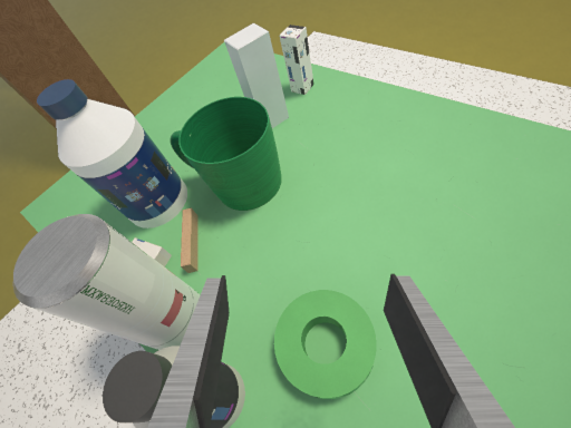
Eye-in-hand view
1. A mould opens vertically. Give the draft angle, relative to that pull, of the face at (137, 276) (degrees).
0°.
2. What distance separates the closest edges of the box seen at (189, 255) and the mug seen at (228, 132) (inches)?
1.0 in.
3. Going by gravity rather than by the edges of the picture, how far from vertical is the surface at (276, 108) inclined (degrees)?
0°.
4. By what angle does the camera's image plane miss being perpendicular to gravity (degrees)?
34°.
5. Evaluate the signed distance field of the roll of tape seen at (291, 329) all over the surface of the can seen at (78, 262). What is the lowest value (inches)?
2.5 in.
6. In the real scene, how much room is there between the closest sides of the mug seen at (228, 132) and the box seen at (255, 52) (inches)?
1.3 in.
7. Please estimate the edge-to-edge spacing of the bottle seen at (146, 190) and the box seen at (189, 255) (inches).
0.6 in.
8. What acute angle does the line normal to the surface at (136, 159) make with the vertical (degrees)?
90°.
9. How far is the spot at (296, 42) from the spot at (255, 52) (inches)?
2.5 in.
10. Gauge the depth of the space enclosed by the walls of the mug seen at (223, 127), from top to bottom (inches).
2.7 in.
